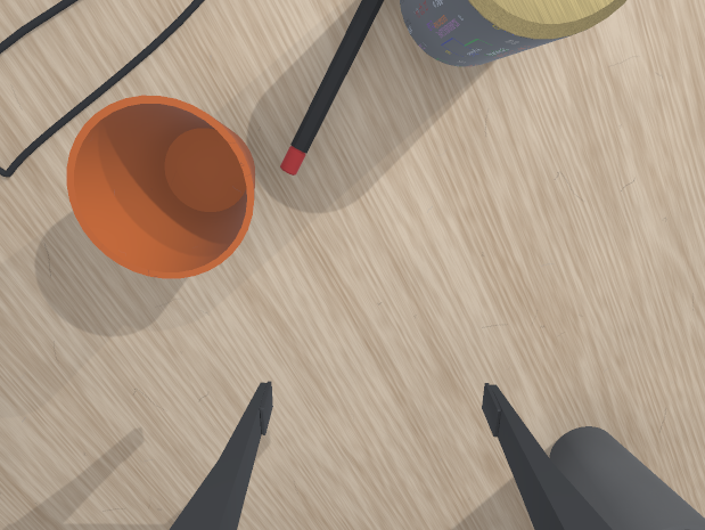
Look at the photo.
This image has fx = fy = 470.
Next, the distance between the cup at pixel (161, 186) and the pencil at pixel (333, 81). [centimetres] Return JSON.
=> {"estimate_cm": 11.1}
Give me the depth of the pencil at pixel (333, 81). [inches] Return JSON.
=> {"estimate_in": 10.0}
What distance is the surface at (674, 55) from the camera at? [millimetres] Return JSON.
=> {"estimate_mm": 267}
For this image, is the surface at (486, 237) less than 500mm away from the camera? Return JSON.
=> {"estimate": true}
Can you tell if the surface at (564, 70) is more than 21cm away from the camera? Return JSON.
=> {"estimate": true}
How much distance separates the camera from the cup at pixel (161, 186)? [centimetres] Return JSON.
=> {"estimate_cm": 26.4}
